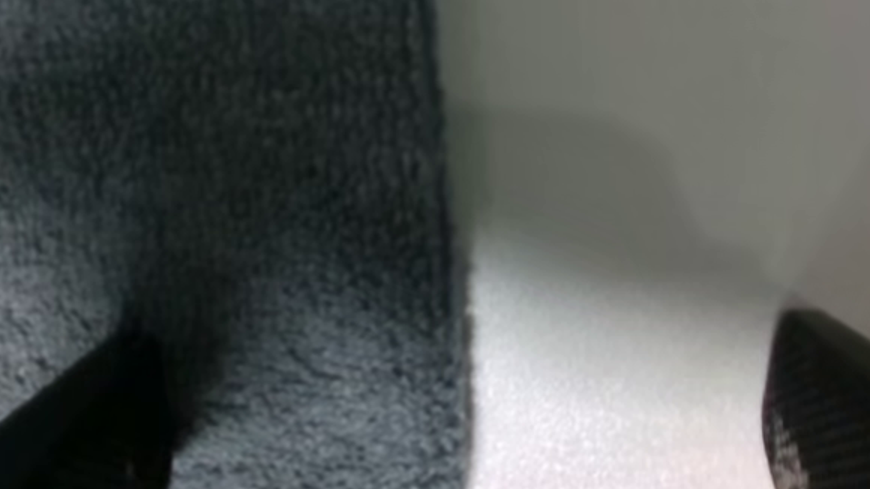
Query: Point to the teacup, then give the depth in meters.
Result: I'd need a view that shows the teacup, and this one doesn't.
Query: Point to the towel.
Result: column 198, row 102
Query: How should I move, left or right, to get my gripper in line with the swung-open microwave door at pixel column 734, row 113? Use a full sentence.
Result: No swung-open microwave door in view, so I can't say.
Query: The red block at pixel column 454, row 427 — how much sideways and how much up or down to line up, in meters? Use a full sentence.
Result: I can't tell, because I don't see any red block.
